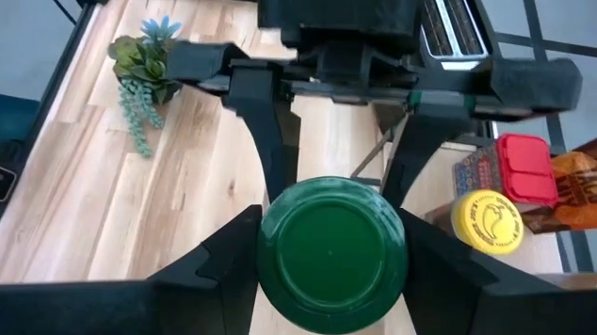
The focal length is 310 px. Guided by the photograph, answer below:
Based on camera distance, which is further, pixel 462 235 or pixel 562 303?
pixel 462 235

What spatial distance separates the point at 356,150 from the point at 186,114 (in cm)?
28.8

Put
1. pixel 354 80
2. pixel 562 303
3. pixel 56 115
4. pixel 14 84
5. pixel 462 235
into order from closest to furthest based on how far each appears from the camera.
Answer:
pixel 562 303 → pixel 354 80 → pixel 462 235 → pixel 56 115 → pixel 14 84

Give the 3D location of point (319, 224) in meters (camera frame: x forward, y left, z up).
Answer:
(0.086, -0.006, -0.016)

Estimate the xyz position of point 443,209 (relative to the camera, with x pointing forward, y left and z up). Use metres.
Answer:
(0.252, -0.121, -0.035)

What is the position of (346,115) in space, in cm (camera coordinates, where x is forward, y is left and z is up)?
(53.3, -8.3, 9.1)

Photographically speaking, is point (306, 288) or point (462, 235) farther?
point (462, 235)

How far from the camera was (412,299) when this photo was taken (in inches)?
3.38

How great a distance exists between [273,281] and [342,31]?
0.085m

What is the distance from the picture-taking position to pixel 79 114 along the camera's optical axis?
0.492 metres

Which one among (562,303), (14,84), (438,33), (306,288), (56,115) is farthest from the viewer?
(14,84)

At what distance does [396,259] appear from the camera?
85 millimetres

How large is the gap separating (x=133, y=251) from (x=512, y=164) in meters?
0.468

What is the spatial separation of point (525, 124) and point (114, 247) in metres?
1.727

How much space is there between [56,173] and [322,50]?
50.0 cm

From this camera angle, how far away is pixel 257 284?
8.8 cm

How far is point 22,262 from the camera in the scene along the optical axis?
0.411m

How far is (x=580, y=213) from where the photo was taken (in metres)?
0.282

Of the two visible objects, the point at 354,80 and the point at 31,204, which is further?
the point at 31,204

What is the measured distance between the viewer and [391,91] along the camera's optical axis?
14.8 centimetres

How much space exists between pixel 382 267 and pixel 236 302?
0.040 meters

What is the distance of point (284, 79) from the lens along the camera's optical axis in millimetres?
158

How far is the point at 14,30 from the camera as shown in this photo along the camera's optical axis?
1.397 m
